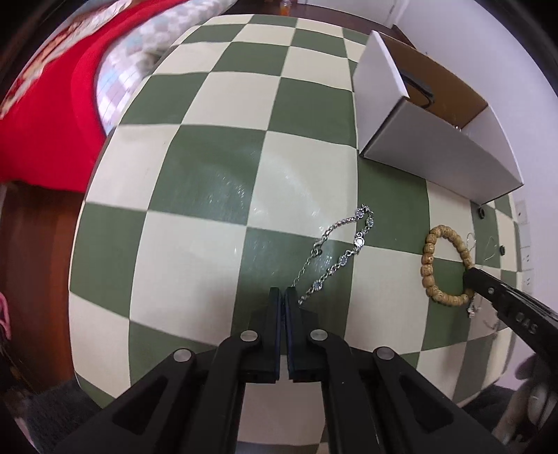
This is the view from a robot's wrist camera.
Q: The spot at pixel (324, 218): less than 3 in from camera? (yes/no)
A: no
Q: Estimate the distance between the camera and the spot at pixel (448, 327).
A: 5.5 in
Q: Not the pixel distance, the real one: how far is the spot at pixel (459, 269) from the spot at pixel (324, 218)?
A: 5.8 in
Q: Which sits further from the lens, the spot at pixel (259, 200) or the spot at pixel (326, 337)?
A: the spot at pixel (259, 200)
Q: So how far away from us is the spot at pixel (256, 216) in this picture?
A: 5.6 in
